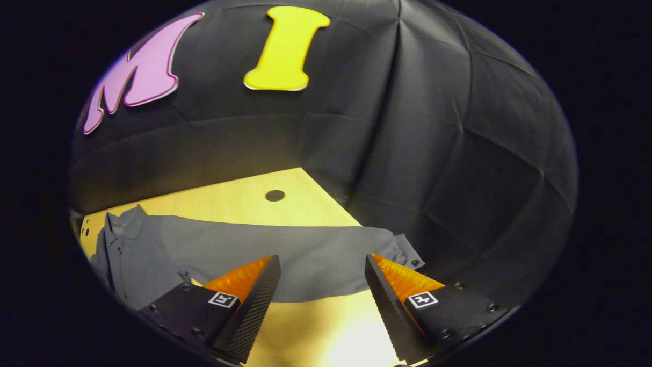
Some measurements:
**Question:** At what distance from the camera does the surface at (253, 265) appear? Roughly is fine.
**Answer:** 111 millimeters.

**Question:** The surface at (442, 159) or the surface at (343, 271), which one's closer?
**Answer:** The surface at (343, 271).

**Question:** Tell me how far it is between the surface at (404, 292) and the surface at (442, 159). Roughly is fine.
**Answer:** 647 millimeters.

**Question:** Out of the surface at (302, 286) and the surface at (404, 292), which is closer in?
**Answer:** The surface at (404, 292).

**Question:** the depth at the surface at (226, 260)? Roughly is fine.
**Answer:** 270 millimeters.

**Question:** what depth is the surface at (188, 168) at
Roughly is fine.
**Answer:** 386 millimeters.

